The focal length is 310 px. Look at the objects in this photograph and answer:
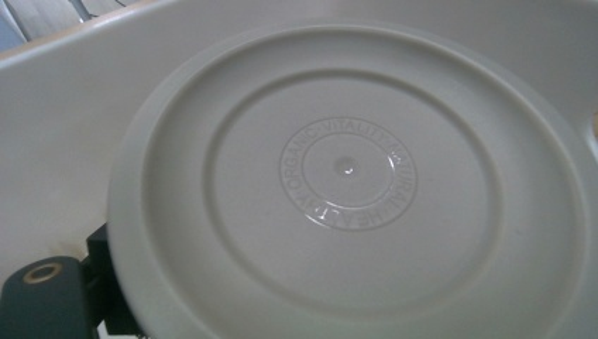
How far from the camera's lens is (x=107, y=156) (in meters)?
0.13

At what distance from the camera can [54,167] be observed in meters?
0.12

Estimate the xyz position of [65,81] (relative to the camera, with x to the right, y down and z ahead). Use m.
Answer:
(-0.080, -0.030, 0.104)

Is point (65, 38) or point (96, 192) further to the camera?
point (96, 192)

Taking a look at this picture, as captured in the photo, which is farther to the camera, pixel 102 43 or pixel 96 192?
pixel 96 192

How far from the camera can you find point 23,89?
0.321 feet

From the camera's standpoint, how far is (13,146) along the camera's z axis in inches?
4.10

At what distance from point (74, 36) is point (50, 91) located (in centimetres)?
2.0

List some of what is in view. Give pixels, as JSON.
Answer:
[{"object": "round lid", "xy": [353, 175]}]

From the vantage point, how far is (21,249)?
0.12 meters

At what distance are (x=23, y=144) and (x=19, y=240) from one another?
0.142 ft

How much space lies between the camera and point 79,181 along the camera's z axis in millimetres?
125

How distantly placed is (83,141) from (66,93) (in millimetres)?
20

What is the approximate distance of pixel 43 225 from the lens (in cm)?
12.5

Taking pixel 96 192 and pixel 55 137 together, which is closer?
pixel 55 137

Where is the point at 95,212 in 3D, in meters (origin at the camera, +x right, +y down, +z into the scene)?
(-0.085, 0.018, 0.127)

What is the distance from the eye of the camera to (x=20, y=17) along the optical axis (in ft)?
5.40
